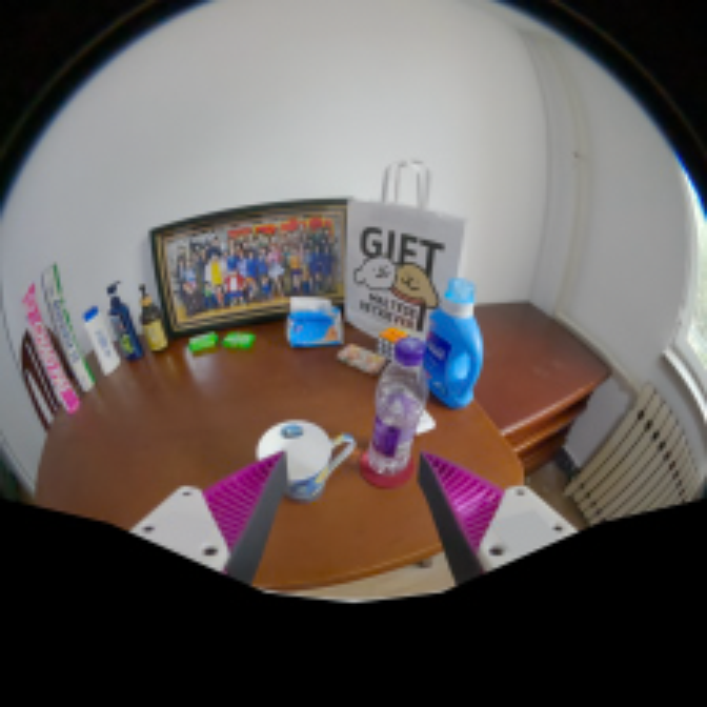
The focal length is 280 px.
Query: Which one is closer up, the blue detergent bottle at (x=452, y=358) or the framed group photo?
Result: The blue detergent bottle.
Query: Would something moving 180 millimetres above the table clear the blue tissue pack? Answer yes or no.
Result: Yes.
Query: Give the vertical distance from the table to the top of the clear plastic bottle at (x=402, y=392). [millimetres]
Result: About 232 millimetres.
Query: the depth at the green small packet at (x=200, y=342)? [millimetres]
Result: About 669 millimetres.
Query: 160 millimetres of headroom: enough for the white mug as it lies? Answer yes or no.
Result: Yes.
